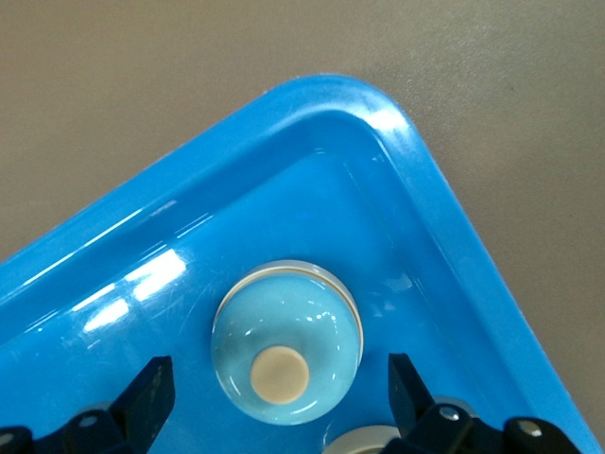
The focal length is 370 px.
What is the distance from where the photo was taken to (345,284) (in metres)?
0.162

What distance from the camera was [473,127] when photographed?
15.8 centimetres

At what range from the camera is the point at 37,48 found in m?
0.163

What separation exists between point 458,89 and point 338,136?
6.1cm

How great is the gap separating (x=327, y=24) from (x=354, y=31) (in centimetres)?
1.2

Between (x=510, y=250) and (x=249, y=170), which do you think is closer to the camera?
(x=249, y=170)

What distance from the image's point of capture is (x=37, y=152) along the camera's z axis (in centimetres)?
16.6

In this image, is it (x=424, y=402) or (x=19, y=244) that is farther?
(x=19, y=244)

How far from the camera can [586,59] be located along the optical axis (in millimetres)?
155

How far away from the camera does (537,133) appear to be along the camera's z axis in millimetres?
158

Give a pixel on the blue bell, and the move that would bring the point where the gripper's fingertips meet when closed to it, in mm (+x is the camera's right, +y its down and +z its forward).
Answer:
[286,341], offset (5, -20, -36)

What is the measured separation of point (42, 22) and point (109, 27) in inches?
1.19

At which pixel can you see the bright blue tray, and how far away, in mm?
(430, 193), 129 mm

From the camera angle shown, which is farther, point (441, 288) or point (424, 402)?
point (441, 288)

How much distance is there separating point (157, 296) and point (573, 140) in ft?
0.642

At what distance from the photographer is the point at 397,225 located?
0.153 meters

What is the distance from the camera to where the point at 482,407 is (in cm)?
16.4

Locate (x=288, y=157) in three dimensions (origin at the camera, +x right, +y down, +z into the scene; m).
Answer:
(-0.006, -0.029, 0.148)

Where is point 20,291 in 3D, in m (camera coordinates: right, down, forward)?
(-0.105, 0.023, 0.134)
